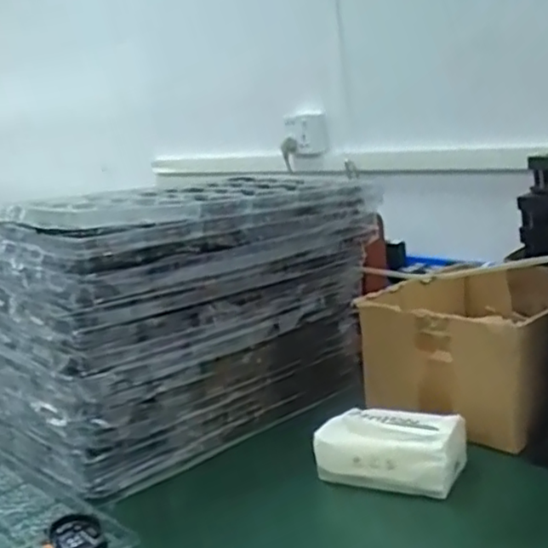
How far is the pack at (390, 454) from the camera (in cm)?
70.1
